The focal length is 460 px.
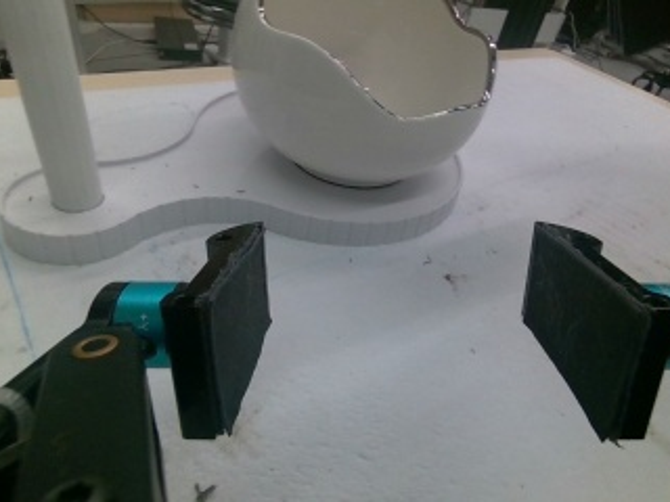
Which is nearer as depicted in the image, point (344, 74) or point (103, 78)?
point (344, 74)

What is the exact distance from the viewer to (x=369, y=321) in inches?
7.77

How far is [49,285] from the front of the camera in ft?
0.610

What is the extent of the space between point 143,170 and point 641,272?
11.11 inches

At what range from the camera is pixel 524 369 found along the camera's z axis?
190mm

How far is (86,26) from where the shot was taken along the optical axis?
188.8 cm

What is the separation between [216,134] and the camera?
27.1cm

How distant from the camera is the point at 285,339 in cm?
18.3

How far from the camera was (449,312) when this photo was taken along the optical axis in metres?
0.208

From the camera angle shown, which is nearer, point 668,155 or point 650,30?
point 650,30

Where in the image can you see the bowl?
[365, 88]

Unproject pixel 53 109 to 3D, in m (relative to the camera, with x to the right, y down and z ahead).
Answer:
(-0.104, -0.053, 0.173)

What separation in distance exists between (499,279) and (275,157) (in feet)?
0.459

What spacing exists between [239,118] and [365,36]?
0.308ft

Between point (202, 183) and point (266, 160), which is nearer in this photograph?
point (202, 183)

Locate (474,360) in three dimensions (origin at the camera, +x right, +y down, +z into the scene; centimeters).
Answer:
(5.9, 4.7, 18.9)

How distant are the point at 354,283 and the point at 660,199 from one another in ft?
0.899

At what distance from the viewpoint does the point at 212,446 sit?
0.483 ft
